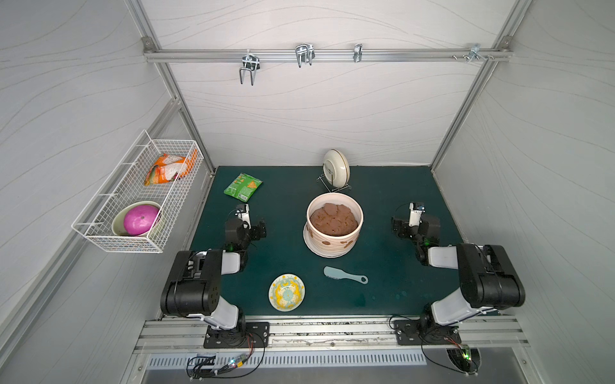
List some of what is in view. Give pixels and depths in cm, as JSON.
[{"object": "white ceramic pot with mud", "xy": [333, 225], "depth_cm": 89.0}, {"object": "cream plate on rack", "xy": [336, 170], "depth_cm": 101.2}, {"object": "yellow teal patterned bowl", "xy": [286, 291], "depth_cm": 83.1}, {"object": "green snack packet", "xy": [243, 187], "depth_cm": 111.5}]
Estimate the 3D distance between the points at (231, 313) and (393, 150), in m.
0.992
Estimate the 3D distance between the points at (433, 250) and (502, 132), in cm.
52.0
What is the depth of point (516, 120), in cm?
77.1
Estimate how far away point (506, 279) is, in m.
0.472
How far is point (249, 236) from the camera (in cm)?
83.2
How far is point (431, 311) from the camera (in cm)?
66.7
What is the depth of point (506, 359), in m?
0.714
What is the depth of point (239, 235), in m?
0.745
